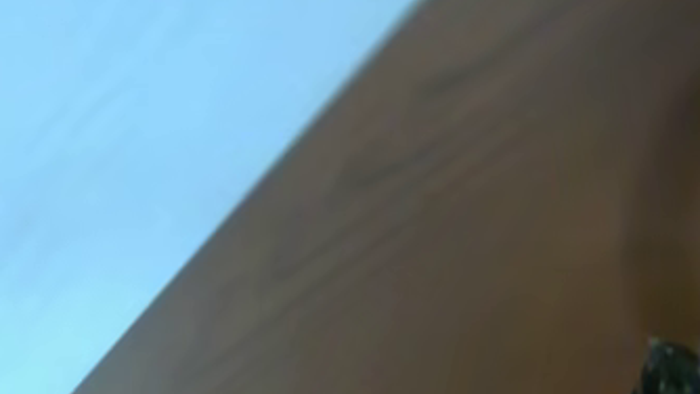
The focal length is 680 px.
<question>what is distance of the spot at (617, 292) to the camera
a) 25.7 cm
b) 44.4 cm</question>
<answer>a</answer>
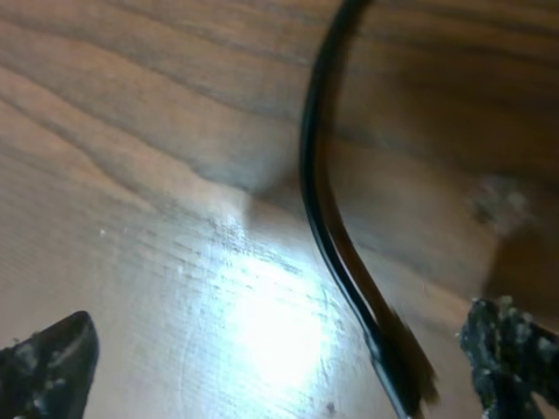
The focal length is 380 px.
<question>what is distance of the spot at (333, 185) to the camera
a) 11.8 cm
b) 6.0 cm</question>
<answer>a</answer>
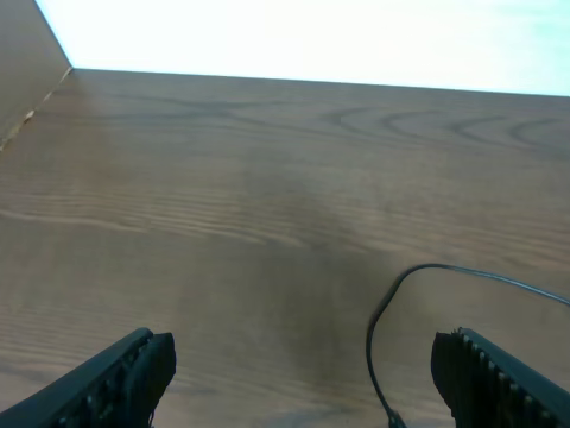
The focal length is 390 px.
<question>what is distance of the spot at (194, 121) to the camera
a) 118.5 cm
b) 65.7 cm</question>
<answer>b</answer>
